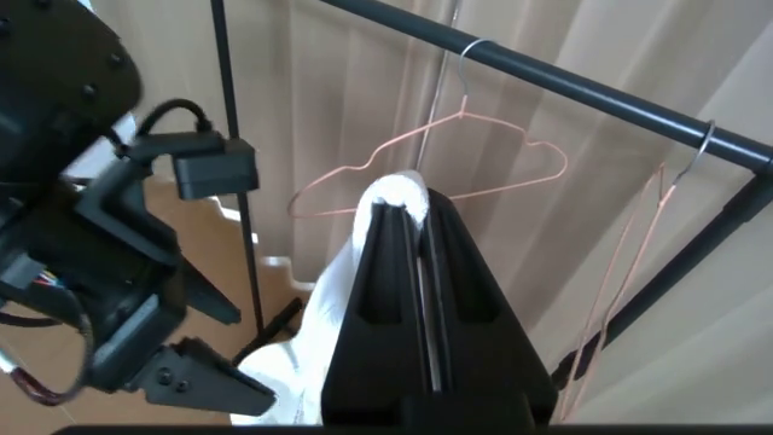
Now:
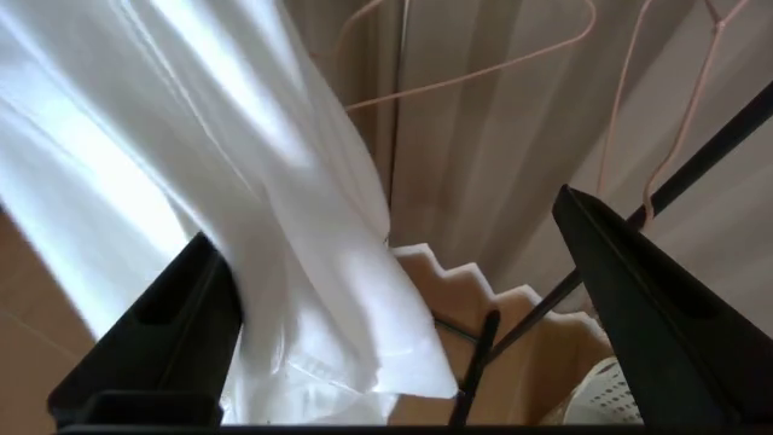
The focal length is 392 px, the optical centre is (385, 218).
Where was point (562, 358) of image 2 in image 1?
out of view
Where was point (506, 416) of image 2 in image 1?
out of view
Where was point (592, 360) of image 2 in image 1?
out of view
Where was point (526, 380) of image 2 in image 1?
out of view
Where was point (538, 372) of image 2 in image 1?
out of view
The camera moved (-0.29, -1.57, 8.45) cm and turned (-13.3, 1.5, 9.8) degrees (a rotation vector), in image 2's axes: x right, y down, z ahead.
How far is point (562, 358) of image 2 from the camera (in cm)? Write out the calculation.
In image 1: out of view, so can't triangulate
Depth by eye ≈ 126.6 cm
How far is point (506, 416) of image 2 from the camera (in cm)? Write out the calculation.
In image 1: out of view, so can't triangulate
Depth by eye ≈ 116.3 cm
